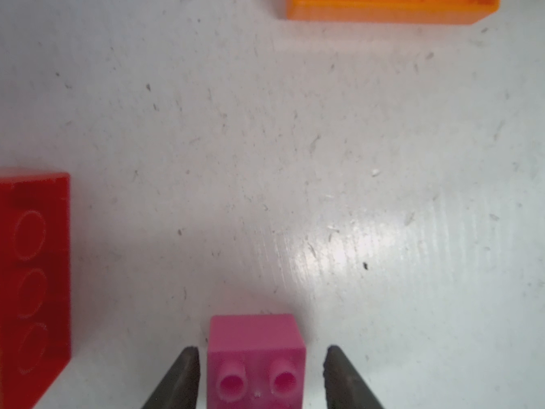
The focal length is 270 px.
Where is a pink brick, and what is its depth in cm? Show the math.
Location: (255, 344)
Endpoints: (207, 369), (304, 369)
Span in the image = 304 − 207 = 97 px
Actual span ≈ 3.0 cm
Depth = focal length × actual span ÷ span in the image = 270 × 3.0 ÷ 97 = 8.4 cm
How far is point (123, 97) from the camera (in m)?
0.088
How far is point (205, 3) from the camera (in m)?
0.086
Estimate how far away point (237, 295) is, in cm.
10.1
